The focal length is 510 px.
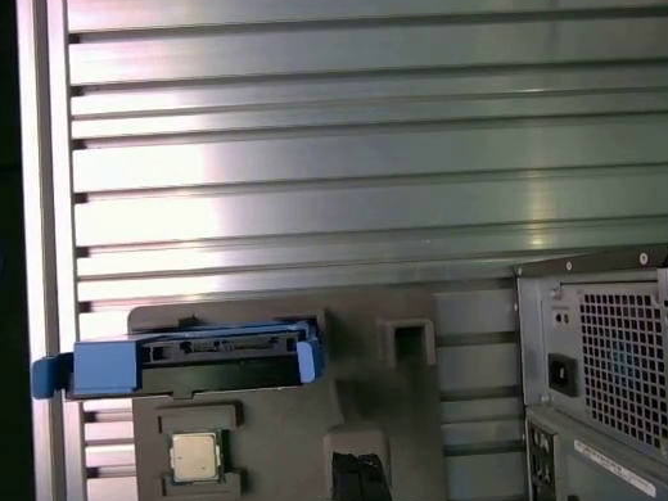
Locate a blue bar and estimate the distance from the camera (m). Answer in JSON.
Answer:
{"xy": [215, 353], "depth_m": 0.211}

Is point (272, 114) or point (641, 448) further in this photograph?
point (272, 114)

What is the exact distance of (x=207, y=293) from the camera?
0.367 m

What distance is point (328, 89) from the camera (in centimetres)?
38.1

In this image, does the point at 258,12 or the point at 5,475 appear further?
the point at 5,475

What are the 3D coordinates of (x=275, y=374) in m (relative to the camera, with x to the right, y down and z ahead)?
(-0.024, 0.052, 0.210)

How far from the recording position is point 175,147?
0.375 m

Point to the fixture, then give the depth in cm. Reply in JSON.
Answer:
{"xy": [397, 404], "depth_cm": 35.9}

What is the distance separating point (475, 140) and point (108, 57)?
0.915 ft

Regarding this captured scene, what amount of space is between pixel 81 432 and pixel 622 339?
357 millimetres

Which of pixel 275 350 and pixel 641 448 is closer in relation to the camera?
pixel 275 350

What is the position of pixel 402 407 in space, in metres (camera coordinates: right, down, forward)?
(0.049, 0.113, 0.359)

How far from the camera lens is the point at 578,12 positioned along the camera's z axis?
0.390 m

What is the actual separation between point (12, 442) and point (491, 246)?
1.237 metres

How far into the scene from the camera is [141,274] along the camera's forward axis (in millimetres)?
367

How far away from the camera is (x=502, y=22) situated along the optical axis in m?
0.388

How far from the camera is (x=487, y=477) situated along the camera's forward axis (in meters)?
0.360

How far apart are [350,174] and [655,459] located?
0.252 meters

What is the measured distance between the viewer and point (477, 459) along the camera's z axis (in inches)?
14.23

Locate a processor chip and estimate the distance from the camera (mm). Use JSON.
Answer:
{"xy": [195, 456], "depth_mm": 338}
